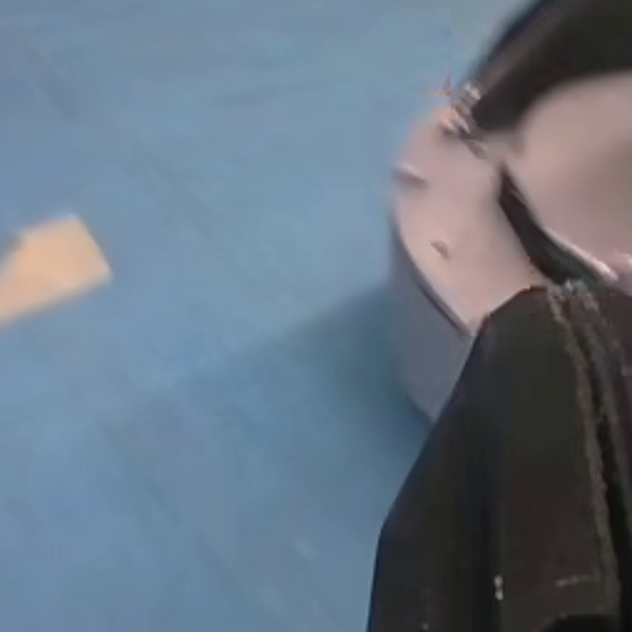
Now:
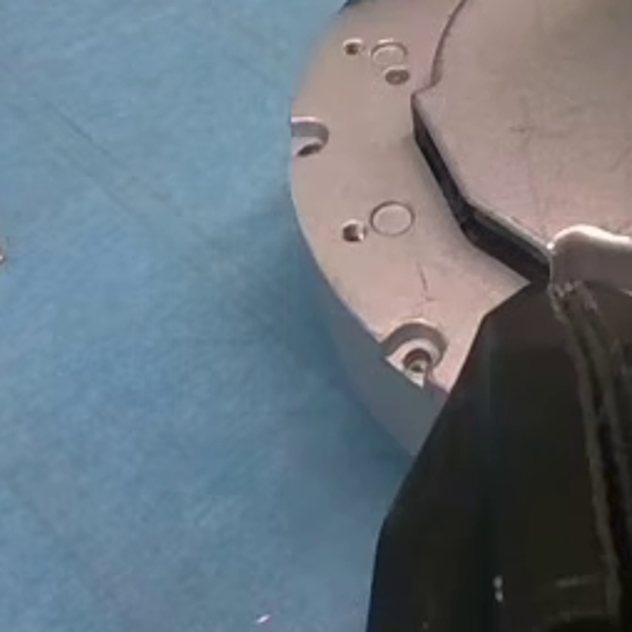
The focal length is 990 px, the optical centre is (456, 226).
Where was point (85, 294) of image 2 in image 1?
[182, 307]
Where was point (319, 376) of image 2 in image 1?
[370, 388]
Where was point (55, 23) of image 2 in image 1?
[174, 114]
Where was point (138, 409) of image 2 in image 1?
[217, 393]
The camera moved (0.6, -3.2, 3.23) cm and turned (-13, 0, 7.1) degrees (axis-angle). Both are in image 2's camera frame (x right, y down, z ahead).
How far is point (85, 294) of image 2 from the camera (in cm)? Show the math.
In image 1: (182, 307)
Lens distortion: small
With the camera's turn undone = (182, 307) rotated by (13, 0, -7.1) degrees = (179, 115)
Parallax in y = 115 - 294 = -179 px
Pixels from centre = 115 - 226 = -111 px
Depth = (focal length × move down - pixels from centre × move ahead) / parallax = (990 × (-3.2) - (-111) × 3.23) / (-179) = (-3168 - (-358.53)) / (-179) = -2809.47 / (-179) = 15.7 cm
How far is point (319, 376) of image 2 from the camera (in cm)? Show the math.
In image 1: (370, 388)
Lens distortion: small
With the camera's turn undone = (370, 388) rotated by (13, 0, -7.1) degrees = (378, 172)
Parallax in y = 172 - 376 = -204 px
Pixels from centre = 172 - 226 = -54 px
Depth = (focal length × move down - pixels from centre × move ahead) / parallax = (990 × (-3.2) - (-54) × 3.23) / (-204) = (-3168 - (-174.42)) / (-204) = -2993.58 / (-204) = 14.7 cm
